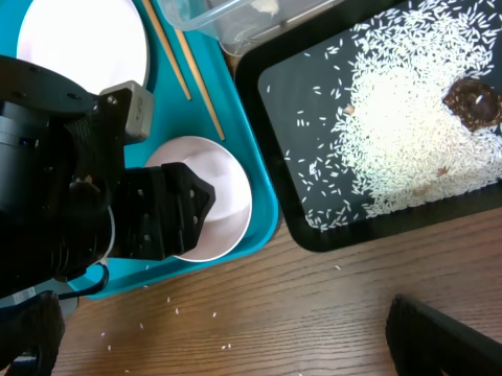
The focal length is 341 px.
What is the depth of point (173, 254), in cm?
24.3
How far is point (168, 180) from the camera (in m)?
0.244
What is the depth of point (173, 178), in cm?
24.6
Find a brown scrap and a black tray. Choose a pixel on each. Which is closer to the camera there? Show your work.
Brown scrap: pixel (474, 100), depth ≈ 26.6 cm
Black tray: pixel (281, 124), depth ≈ 32.7 cm
Comparison: 26.6 < 32.7
Closer to the camera: brown scrap
